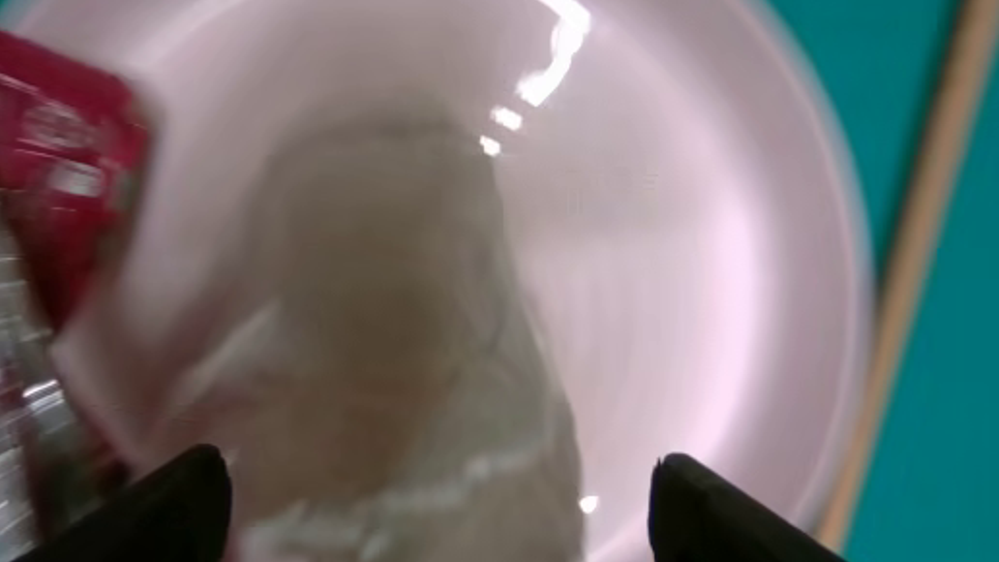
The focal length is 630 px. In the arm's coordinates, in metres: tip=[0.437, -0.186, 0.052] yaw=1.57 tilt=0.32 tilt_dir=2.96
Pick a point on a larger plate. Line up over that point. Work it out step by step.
Larger plate: pixel (560, 16)
Where the gripper would land: (426, 367)
Gap right in the picture: about 0.027 m
Gap up in the picture: about 0.079 m
Picture right, in the arm's axes = (cos(yaw), sin(yaw)) = (cos(1.57), sin(1.57)) = (0.001, 1.000)
Picture up, in the arm's axes = (-sin(yaw), cos(yaw)) = (-1.000, 0.001)
Move = gap right * picture right + gap up * picture up = 0.027 * (0.001, 1.000) + 0.079 * (-1.000, 0.001) = (-0.079, 0.027) m
Goal = tip + move = (0.437, -0.186) + (-0.079, 0.027) = (0.358, -0.159) m
Length of the move = sqrt((-0.079)^2 + 0.027^2) = 0.083 m
Already lined up (within 0.02 m)? 0.083 >= 0.02, so no
